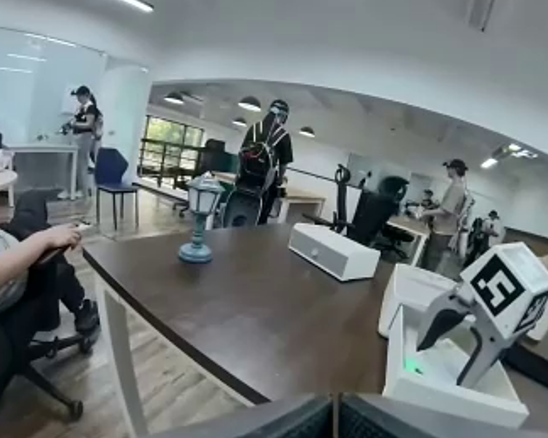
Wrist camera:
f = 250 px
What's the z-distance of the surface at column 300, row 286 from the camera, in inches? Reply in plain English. The estimated depth of the surface at column 300, row 286 from the camera is 21.4 in.
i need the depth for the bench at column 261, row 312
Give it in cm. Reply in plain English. From the lens, the bench at column 261, row 312 is about 41.7 cm away.
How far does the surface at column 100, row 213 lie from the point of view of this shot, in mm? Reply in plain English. The estimated depth of the surface at column 100, row 213 from the camera is 3113 mm.
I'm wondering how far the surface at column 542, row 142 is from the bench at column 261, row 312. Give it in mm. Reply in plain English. Measured in 3D, the distance from the bench at column 261, row 312 to the surface at column 542, row 142 is 3412 mm.
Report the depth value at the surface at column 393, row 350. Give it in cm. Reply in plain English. The surface at column 393, row 350 appears at a camera distance of 29.4 cm.
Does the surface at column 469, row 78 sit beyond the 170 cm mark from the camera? Yes
